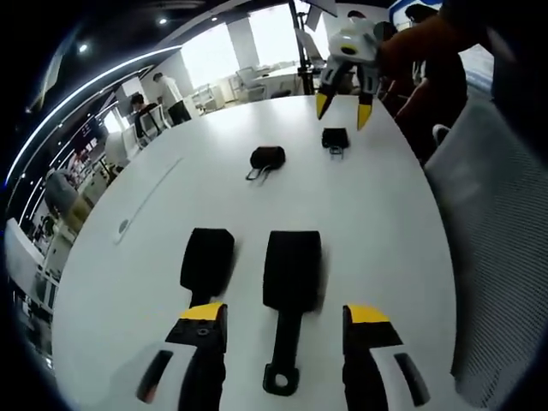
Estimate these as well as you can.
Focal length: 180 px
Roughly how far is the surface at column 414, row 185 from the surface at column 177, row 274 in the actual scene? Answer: 36.8 cm
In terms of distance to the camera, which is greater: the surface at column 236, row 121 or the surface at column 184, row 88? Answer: The surface at column 184, row 88
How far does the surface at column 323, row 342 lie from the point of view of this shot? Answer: 13.4 cm
